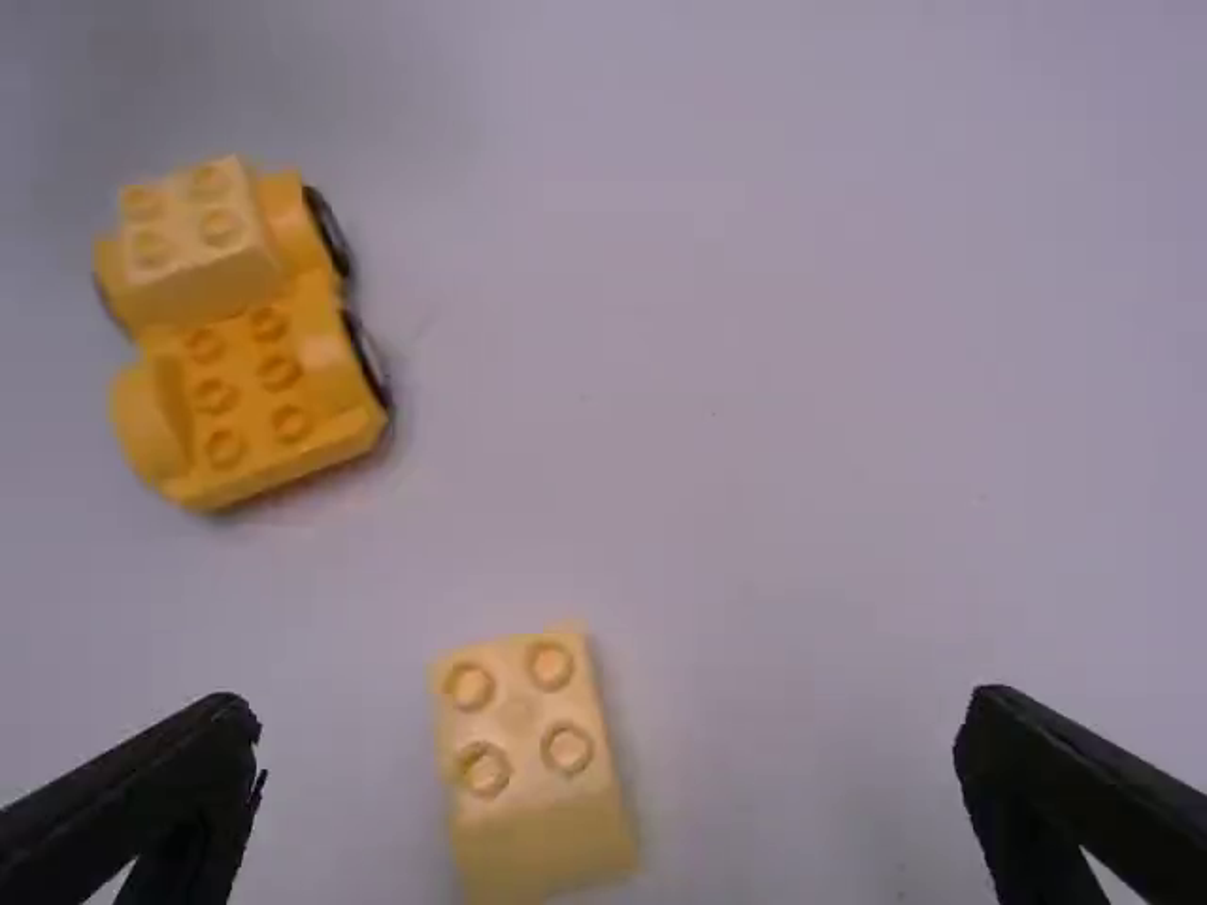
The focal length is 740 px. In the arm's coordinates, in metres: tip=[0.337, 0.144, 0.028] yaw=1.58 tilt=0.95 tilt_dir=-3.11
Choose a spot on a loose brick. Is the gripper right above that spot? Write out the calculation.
Loose brick: pixel (538, 770)
Where the gripper would land: (622, 773)
Gap right in the image: about -0.016 m
Gap up in the image: about 0.001 m
Image right, in the arm's axes = (cos(yaw), sin(yaw)) = (cos(1.58), sin(1.58)) = (-0.009, 1.000)
Image up, in the arm's axes = (-sin(yaw), cos(yaw)) = (-1.000, -0.009)
Move = gap right * image right + gap up * image up = -0.016 * (-0.009, 1.000) + 0.001 * (-1.000, -0.009) = (-0.001, -0.016) m
Goal = tip + move = (0.337, 0.144) + (-0.001, -0.016) = (0.336, 0.128) m
Distance to move = sqrt((-0.001)^2 + (-0.016)^2) = 0.016 m
Lined up (within 0.02 m)? 0.016 < 0.02, so yes
